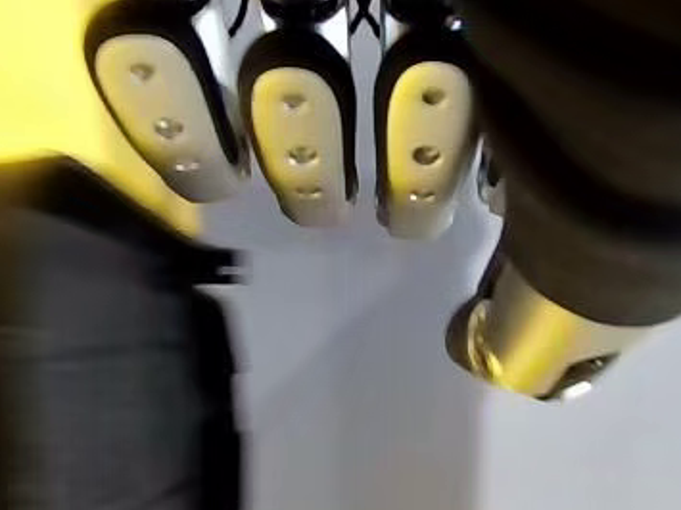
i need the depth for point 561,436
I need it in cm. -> 62.6 centimeters.
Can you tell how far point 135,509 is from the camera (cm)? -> The camera is 13.4 centimeters from point 135,509.
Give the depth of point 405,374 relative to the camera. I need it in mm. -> Somewhere near 602 millimeters.
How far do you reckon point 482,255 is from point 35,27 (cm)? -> I'd say 48.6 centimeters.
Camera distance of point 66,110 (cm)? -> That's 19.9 centimeters.
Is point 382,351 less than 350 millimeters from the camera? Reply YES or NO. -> NO
